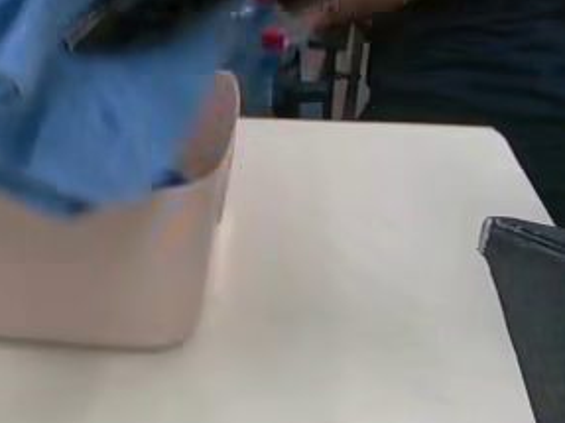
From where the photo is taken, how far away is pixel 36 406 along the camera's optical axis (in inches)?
13.29

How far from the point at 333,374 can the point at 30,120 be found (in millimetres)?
193

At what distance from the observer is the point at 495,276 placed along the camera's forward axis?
104 mm

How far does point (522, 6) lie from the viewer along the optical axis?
44.57 inches

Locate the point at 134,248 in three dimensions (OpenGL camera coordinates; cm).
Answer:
(-6.3, -1.6, -33.0)

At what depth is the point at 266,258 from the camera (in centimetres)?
45.3

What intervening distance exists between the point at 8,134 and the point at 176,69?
0.206 ft

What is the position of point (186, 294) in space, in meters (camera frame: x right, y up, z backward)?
(-0.045, -0.038, -0.361)

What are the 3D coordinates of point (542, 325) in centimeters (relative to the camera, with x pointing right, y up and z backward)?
(2.8, -1.3, -9.4)

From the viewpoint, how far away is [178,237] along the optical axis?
1.097 feet

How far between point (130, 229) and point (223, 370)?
0.290ft

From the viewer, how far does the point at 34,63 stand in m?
0.232

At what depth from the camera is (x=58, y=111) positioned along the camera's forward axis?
0.253 meters

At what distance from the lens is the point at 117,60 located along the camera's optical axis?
257mm

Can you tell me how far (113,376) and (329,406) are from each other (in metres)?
0.098

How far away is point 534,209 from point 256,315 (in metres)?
0.215

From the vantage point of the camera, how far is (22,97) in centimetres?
24.0
